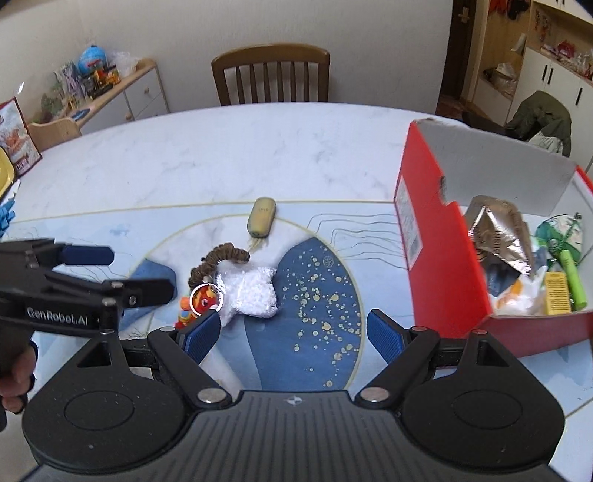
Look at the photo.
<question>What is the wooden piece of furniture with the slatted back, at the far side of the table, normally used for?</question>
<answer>Sitting on</answer>
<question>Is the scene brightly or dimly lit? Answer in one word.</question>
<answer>Brightly</answer>
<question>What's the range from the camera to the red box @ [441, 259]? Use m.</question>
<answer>0.180</answer>
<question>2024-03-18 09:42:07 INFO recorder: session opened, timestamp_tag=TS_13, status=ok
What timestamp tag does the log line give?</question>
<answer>The tag is TS_13</answer>
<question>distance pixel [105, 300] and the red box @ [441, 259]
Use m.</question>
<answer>0.208</answer>
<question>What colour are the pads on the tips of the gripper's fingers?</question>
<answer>The pads on the gripper's fingertips are blue.</answer>
